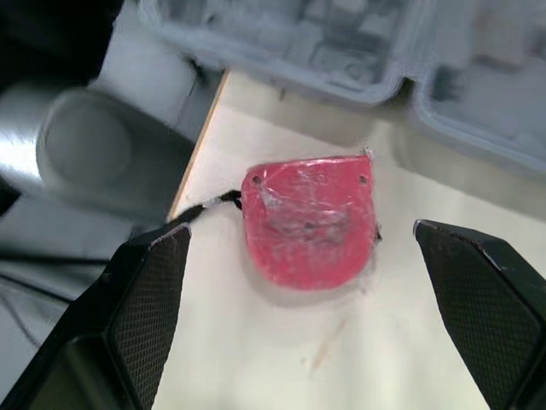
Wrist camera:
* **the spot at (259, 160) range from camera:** 155 millimeters
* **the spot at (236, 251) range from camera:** 153 millimeters
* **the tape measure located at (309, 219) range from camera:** 141 millimeters
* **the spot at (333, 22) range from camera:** 151 millimeters
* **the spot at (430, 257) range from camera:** 94 millimeters
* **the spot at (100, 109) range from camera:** 228 millimeters
